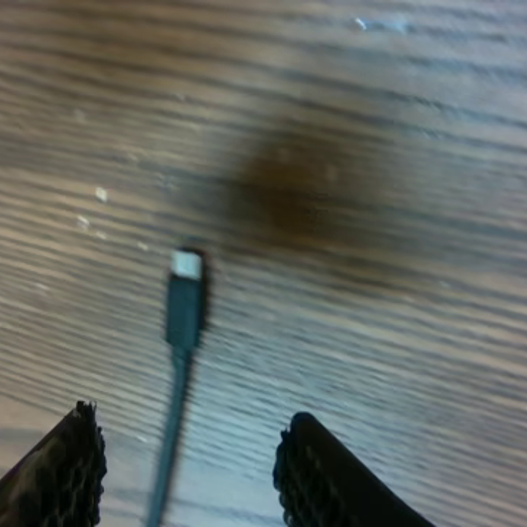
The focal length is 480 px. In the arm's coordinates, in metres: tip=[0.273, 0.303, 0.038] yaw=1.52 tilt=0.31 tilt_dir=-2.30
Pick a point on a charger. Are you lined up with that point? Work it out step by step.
Charger: pixel (179, 363)
Spot straight below the gripper: (241, 345)
Offset right in the picture ≈ -0.019 m
Offset up in the picture ≈ -0.007 m
Picture right, in the arm's axes = (cos(yaw), sin(yaw)) = (cos(1.52), sin(1.52)) = (0.051, 0.999)
Picture up, in the arm's axes = (-sin(yaw), cos(yaw)) = (-0.999, 0.051)
Move = offset right * picture right + offset up * picture up = -0.019 * (0.051, 0.999) + (-0.007) * (-0.999, 0.051) = (0.006, -0.019) m
New position = tip + move = (0.273, 0.303) + (0.006, -0.019) = (0.279, 0.284) m
Distance to move = sqrt(0.006^2 + (-0.019)^2) = 0.01992 m
Lined up (within 0.02 m)? 0.01992 < 0.02, so yes
